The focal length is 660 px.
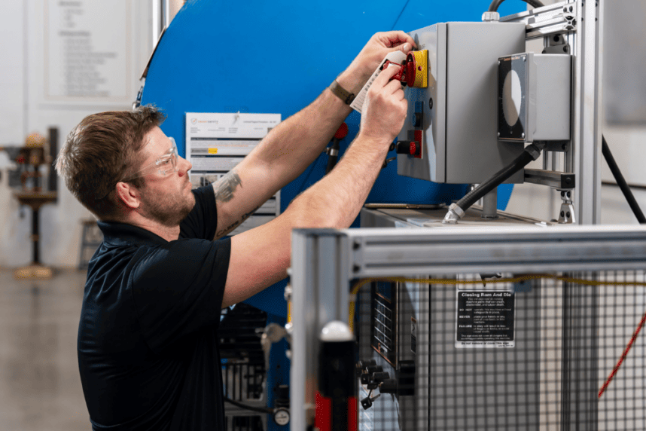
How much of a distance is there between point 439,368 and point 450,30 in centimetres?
70

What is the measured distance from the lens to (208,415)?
136cm

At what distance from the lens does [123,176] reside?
1392 millimetres

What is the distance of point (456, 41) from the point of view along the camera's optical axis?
1.38 m

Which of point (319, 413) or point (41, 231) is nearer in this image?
point (319, 413)

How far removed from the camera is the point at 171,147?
1468 mm

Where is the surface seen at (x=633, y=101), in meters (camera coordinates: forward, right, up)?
(2.49, 1.17, 0.43)

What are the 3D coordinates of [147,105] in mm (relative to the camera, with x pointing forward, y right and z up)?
(1607, -424, 264)

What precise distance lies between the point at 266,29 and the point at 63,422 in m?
3.03

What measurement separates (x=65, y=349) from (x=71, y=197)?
3.12m

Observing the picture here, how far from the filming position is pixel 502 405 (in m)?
1.32

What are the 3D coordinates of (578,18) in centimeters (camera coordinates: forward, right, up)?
(126, 49, 38)

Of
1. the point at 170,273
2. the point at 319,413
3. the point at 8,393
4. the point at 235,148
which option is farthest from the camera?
the point at 8,393

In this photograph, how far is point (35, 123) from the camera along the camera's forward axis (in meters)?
7.48

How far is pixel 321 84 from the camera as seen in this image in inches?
68.6

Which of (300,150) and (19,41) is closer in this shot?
(300,150)

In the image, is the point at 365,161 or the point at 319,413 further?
the point at 365,161

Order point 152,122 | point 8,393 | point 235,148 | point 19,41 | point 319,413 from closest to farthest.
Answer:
point 319,413
point 152,122
point 235,148
point 8,393
point 19,41

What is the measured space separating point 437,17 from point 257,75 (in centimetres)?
49

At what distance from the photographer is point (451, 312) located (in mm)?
1350

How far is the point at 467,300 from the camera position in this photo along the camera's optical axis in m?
1.32

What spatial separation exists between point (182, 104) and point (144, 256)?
58 cm

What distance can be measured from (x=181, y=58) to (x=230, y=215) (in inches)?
17.0
